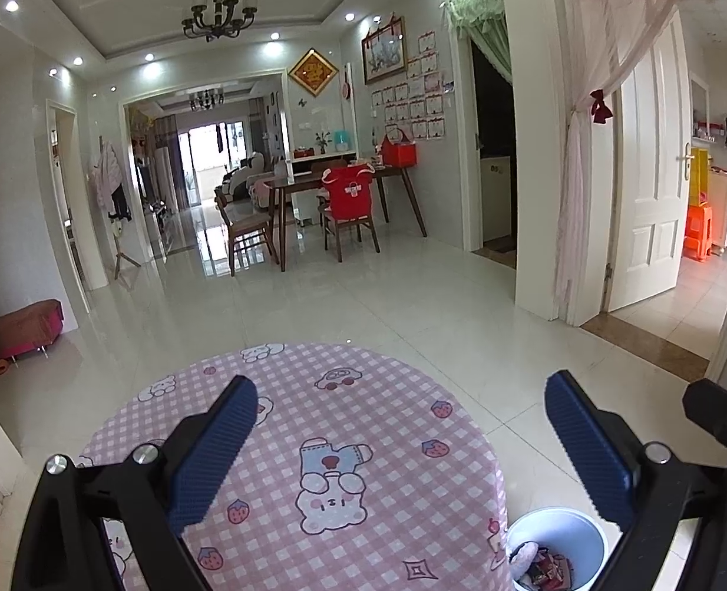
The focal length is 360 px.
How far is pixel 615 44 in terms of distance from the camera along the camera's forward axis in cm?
100.9

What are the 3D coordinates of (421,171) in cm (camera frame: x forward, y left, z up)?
(319.7, -52.7, 114.6)

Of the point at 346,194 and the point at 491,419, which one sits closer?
the point at 491,419

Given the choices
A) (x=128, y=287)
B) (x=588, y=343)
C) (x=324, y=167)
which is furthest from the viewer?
(x=324, y=167)

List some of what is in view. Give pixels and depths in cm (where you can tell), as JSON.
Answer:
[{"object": "white bin", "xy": [564, 536], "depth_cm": 63.6}, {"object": "pink checked cloth", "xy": [337, 400], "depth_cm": 46.5}, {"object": "low reddish bench", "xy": [13, 332]}]

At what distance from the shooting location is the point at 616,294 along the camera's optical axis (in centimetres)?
169.9

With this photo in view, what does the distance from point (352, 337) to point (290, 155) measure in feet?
10.522

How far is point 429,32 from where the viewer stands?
2.425m

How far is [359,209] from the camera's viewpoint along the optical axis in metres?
2.952

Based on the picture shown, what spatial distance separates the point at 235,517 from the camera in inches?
11.89

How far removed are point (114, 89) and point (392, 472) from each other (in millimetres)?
4841

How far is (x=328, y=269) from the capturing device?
291.0cm

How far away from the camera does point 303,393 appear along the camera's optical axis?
0.486 m

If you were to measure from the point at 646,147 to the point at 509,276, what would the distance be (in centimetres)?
128.3

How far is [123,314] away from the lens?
254.5cm

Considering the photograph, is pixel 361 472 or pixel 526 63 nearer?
pixel 361 472

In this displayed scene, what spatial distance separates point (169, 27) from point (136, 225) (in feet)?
7.532

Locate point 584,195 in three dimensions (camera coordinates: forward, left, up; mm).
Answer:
(1400, -1012, 453)
